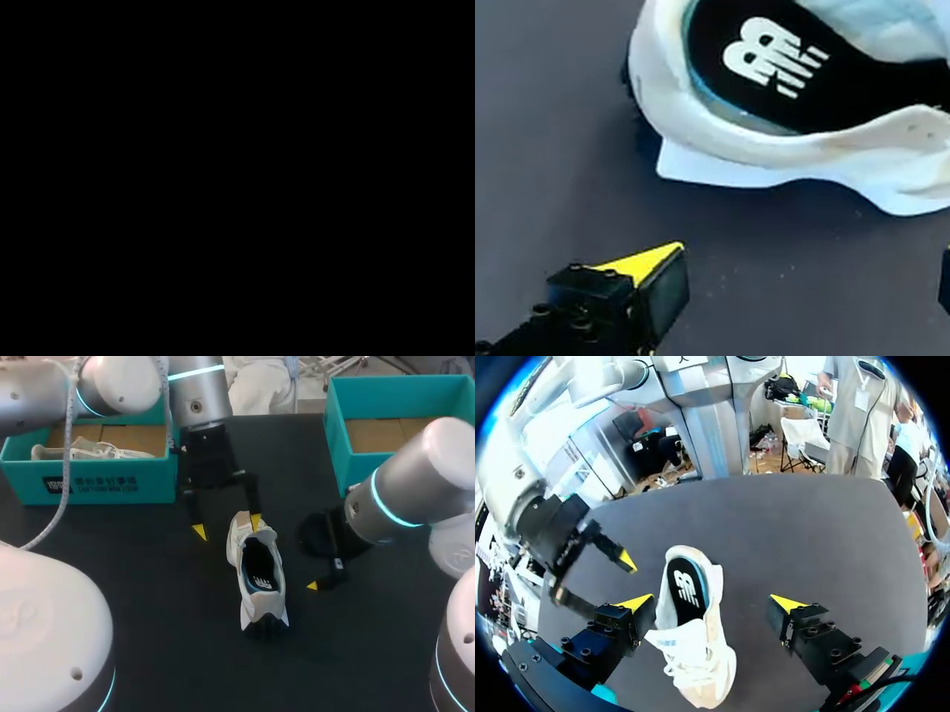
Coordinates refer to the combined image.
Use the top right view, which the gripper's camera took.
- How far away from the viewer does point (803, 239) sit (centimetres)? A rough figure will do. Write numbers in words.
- Twenty-two centimetres.
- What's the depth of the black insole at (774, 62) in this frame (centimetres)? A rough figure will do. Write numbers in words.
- Fifteen centimetres.
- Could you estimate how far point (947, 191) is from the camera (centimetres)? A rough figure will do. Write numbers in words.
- Eighteen centimetres.
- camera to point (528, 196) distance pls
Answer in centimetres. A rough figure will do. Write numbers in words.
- Twenty-three centimetres.
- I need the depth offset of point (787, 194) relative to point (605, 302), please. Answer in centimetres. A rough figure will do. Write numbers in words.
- Fifteen centimetres.
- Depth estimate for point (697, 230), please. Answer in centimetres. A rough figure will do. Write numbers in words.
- Twenty-two centimetres.
